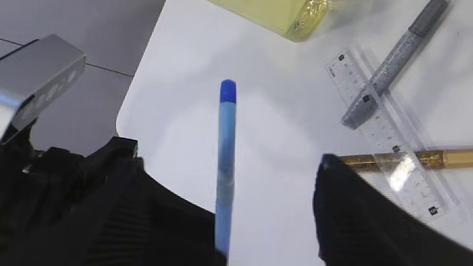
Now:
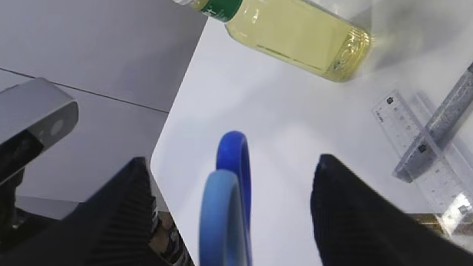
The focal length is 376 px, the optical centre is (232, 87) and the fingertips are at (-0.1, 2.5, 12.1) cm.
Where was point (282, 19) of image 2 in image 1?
out of view
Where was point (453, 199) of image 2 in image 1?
[388, 140]
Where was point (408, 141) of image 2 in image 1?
[354, 92]
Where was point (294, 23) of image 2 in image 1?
out of view
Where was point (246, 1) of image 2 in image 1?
out of view
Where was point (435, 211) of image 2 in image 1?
[374, 152]
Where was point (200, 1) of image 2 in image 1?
out of view
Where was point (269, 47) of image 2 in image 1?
[235, 6]
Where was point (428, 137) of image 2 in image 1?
[372, 89]
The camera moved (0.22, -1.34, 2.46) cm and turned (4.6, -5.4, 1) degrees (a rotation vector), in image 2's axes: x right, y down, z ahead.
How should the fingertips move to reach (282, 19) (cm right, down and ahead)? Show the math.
Match in image 1: out of view, so can't triangulate
Depth by eye ≈ 33.4 cm
Right of the camera = (x - centre x) × depth / focal length = (282 - 232) × 33.4 / 376 = 4.4 cm
Down from the camera = (y - centre y) × depth / focal length = (19 - 87) × 33.4 / 376 = -6.0 cm
Offset = (right, down, depth) - fingertips = (4.4, -6.0, 33.4) - (-0.1, 2.5, 12.1) = (4.5, -8.5, 21.3) cm
Is that point where the fingertips would close? no
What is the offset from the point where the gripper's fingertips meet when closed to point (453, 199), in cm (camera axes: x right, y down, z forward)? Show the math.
Match in image 1: (388, 140)
Lens distortion: small
Corrected for the turn = (388, 140) rotated by (-4.6, 5.4, -1) degrees = (435, 171)
Disparity in y = 171 - 199 = -28 px
Pixels from centre = 171 - 87 = 84 px
Depth = (focal length × move down - pixels from centre × move ahead) / disparity = (376 × (-1.34) - 84 × 2.46) / (-28) = (-503.84 - 206.64) / (-28) = -710.48 / (-28) = 25.4 cm
Right of the camera = (x - centre x) × depth / focal length = (453 - 232) × 25.4 / 376 = 14.9 cm
Down from the camera = (y - centre y) × depth / focal length = (199 - 87) × 25.4 / 376 = 7.6 cm
Offset = (right, down, depth) - fingertips = (14.9, 7.6, 25.4) - (-0.1, 2.5, 12.1) = (15.0, 5.1, 13.3) cm
Is that point where the fingertips would close? no
